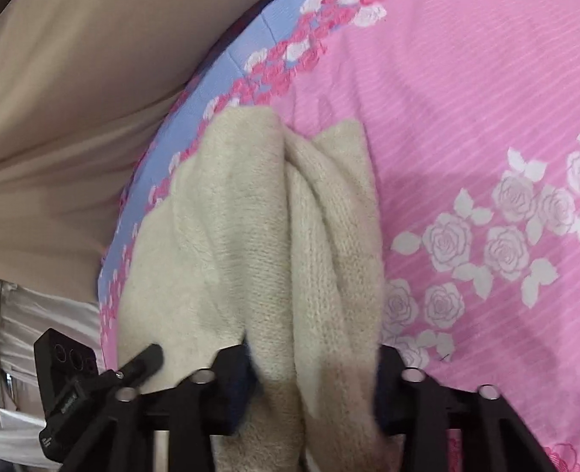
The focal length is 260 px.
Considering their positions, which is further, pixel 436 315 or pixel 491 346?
pixel 436 315

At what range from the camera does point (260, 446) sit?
0.07 meters

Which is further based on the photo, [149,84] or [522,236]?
[149,84]

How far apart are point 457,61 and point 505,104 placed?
45 millimetres

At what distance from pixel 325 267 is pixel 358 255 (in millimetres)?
16

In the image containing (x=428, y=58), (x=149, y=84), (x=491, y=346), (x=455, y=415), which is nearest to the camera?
(x=455, y=415)

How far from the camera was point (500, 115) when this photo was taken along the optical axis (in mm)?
91

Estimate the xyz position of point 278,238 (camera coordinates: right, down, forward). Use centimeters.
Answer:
(-0.4, 0.1, 9.8)

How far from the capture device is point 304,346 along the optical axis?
8.3 cm

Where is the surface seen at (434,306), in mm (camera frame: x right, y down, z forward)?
(64, 30, 100)

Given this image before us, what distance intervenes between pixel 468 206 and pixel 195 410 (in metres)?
0.13

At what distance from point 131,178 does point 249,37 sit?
21.00 inches

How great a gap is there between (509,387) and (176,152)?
0.45 meters

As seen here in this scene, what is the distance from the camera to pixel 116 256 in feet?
1.87

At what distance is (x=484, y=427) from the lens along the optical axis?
0.04 meters

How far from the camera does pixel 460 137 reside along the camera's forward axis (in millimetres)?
106

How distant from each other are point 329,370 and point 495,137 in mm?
130

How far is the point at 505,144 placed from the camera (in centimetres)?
8.9

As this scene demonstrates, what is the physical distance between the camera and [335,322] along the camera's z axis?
0.273 feet

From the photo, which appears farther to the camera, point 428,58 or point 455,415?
point 428,58

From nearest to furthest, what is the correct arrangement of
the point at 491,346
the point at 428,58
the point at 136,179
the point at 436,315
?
the point at 491,346 → the point at 436,315 → the point at 428,58 → the point at 136,179

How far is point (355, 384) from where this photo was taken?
73 millimetres

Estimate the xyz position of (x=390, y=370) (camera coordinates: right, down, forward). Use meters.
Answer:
(0.034, 0.046, 0.076)
